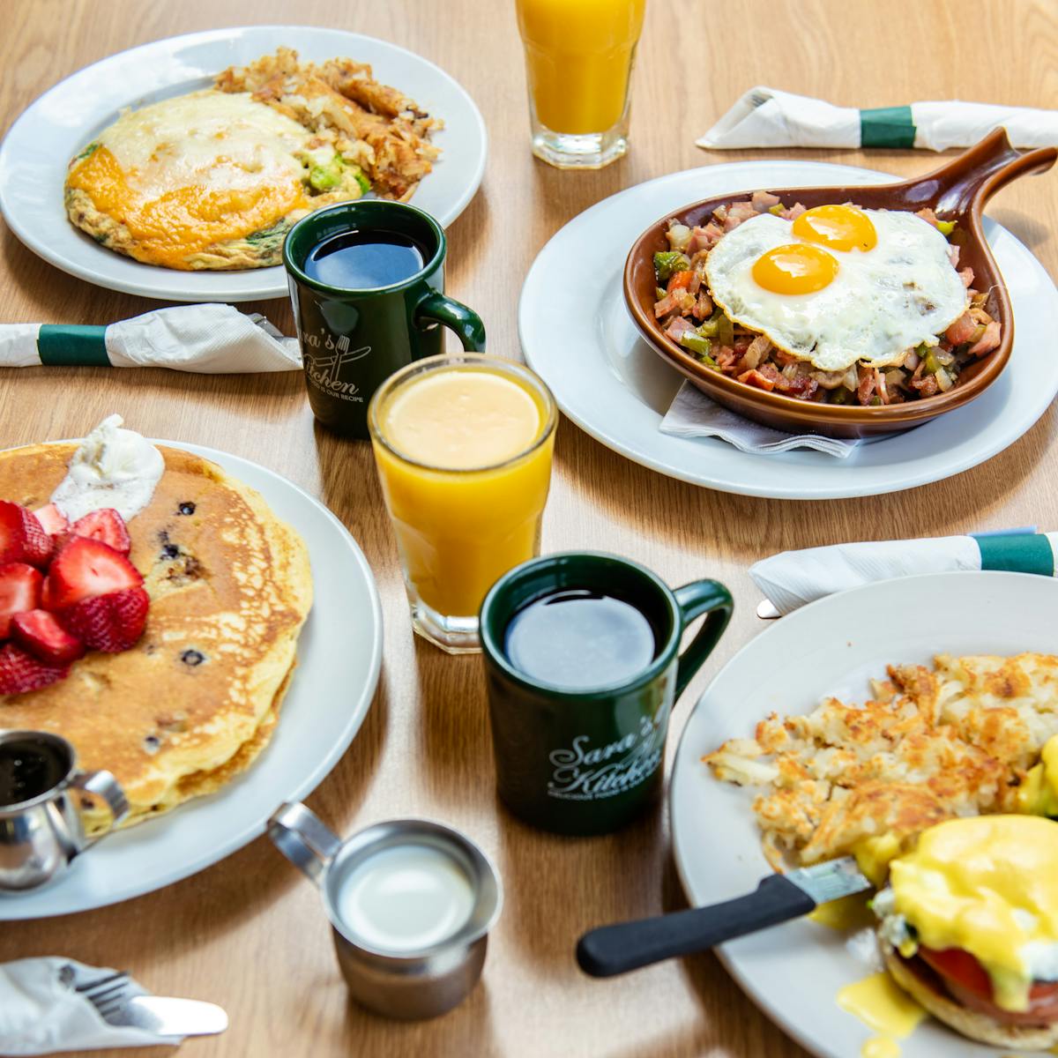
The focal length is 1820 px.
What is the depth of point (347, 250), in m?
0.90
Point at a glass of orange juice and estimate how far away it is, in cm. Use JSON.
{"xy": [462, 481], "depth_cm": 77.3}
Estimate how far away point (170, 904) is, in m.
0.74
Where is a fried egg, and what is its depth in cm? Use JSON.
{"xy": [839, 284], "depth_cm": 93.9}
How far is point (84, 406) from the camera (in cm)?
95.5
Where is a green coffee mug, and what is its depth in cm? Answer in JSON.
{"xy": [591, 724], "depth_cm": 70.0}
